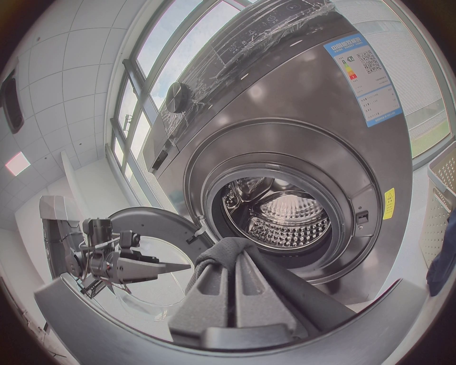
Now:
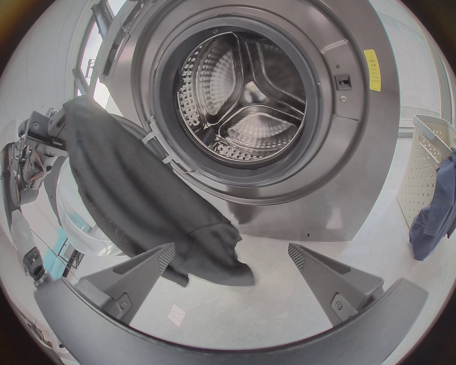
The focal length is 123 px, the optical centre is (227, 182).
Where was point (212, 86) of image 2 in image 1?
hidden
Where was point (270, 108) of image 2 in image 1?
[299, 190]
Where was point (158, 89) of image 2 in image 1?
[210, 203]
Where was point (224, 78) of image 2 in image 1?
hidden
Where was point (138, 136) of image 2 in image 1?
[190, 232]
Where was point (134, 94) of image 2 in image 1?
[185, 195]
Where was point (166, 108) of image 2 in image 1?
[215, 211]
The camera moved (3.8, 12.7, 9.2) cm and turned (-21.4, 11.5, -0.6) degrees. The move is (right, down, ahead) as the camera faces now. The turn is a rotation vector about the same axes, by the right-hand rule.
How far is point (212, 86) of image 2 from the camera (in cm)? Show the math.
In image 1: hidden, so can't triangulate
Depth ≈ 41.7 cm
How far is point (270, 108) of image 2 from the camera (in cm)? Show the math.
In image 1: (299, 190)
Lens distortion: too large to triangulate
Depth ≈ 39.5 cm
